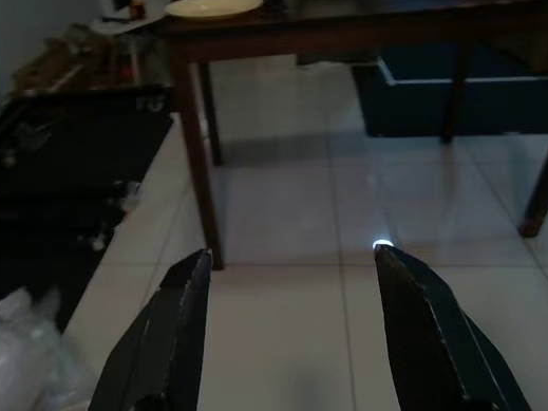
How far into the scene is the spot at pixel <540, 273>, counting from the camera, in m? approx. 1.124 m
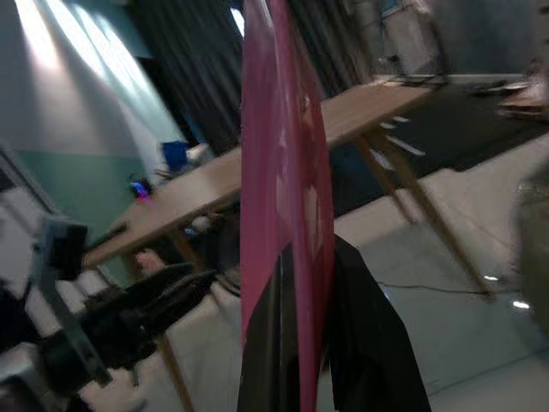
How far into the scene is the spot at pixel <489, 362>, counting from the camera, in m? approx. 0.876 m
